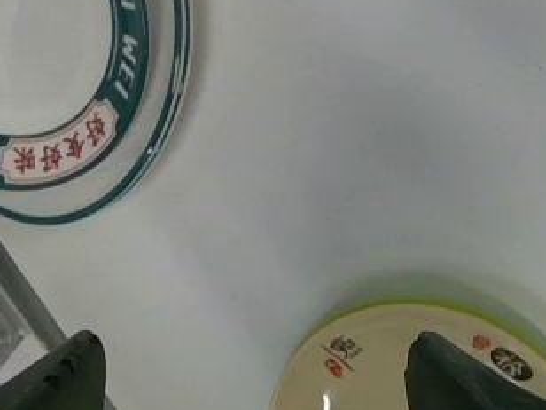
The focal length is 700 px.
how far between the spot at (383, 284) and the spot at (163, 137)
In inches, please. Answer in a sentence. The actual distance between the spot at (383, 284) and the spot at (163, 137) is close to 5.2 inches.
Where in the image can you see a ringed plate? (167, 4)
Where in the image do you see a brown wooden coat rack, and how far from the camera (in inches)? I can't spot any brown wooden coat rack.
